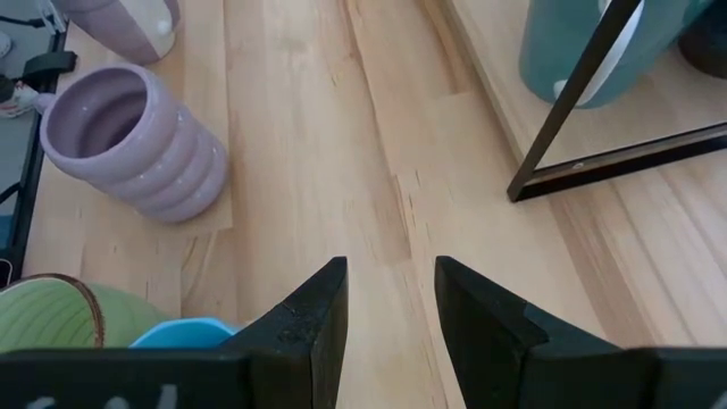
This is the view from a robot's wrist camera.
please estimate depth for the point near (x=549, y=57)
Answer in cm. Leave out the unit.
Answer:
24
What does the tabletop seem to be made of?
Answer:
Light-coloured wood
Estimate how far from the lens point (x=286, y=160) is. Answer in cm. Leave out the unit.
Answer:
33
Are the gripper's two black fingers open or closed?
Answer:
Open
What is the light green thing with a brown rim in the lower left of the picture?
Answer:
A cup or bowl
Let me check the distance from the point near (x=549, y=57) to point (x=72, y=98). Answer in cm. Leave out the unit.
Answer:
32
